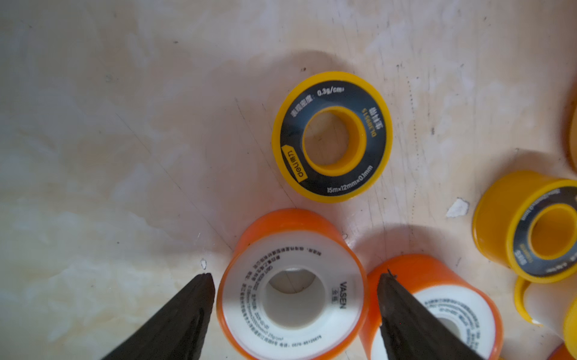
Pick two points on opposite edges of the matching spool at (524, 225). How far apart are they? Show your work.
True span: about 5.3 cm
Edges: (524, 171), (524, 278)
Apparent span = 278 - 171 = 107 px
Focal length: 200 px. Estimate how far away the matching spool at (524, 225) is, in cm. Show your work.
Depth = focal length * true span / apparent span = 200 * 5.3 / 107 = 9.9 cm
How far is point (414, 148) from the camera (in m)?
0.108
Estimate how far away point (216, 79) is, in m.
0.096
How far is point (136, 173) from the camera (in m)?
0.102
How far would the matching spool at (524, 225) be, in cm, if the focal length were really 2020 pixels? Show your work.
Depth = focal length * true span / apparent span = 2020 * 5.3 / 107 = 100.1 cm
